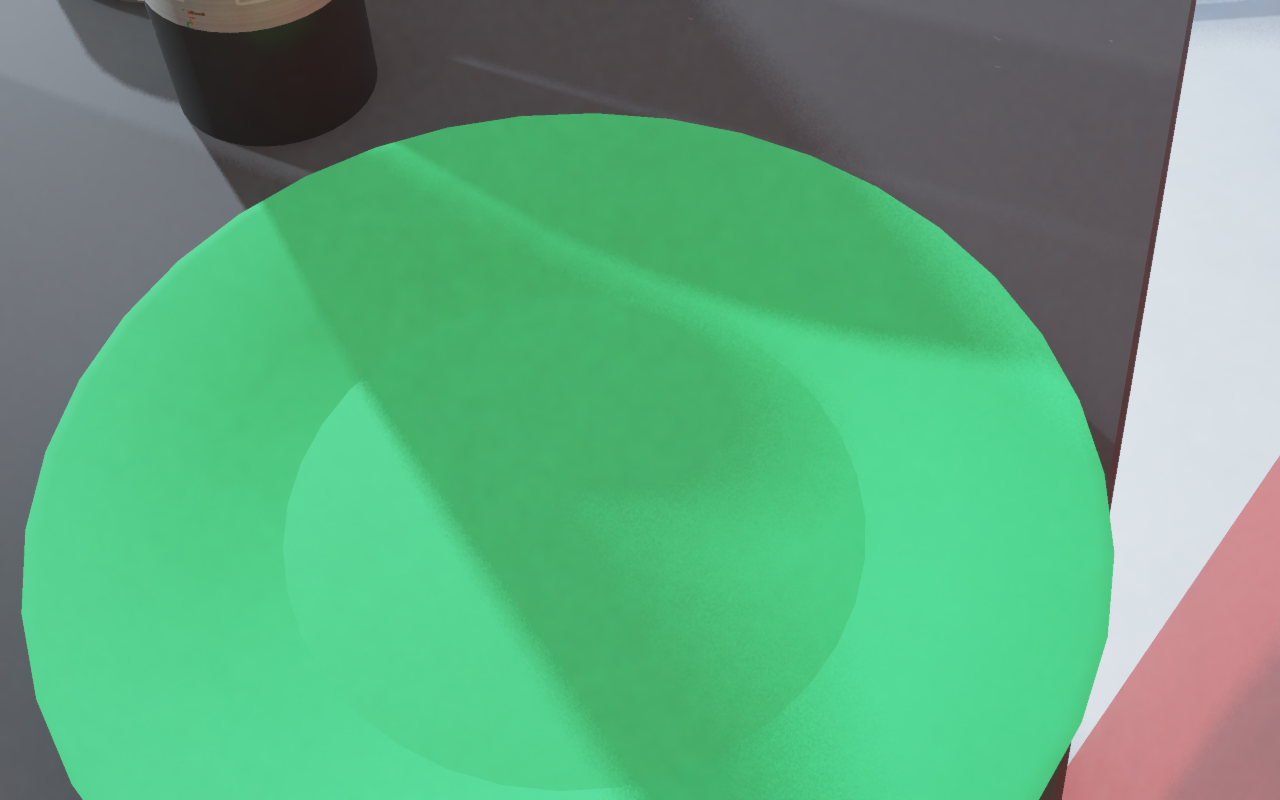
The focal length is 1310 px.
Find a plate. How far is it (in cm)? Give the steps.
Location: (570, 493)
Edge pixels: (44, 456), (1098, 456)
Size in the image = 1098 - 44 = 1054 px
Actual size ~ 23.1 cm
Depth = focal length * actual size / size in the image = 1310 * 23.1 / 1054 = 28.7 cm
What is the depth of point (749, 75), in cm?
40.3
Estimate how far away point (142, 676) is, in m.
0.262
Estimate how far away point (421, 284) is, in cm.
33.8
